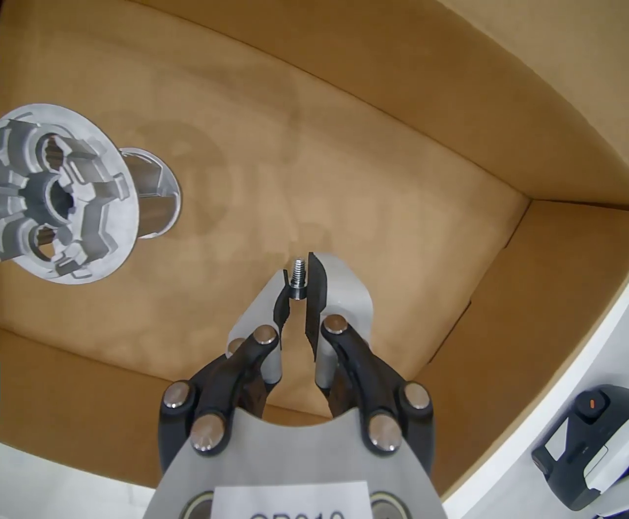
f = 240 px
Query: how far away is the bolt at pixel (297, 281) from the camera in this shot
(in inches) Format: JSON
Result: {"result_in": 4.7}
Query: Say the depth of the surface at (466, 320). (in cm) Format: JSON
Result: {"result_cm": 16.4}
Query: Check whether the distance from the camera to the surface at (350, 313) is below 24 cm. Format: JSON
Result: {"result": true}
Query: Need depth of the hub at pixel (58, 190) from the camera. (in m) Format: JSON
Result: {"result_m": 0.073}
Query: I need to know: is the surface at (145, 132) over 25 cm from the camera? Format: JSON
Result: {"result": false}
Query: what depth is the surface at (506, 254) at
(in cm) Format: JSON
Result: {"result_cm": 15.1}
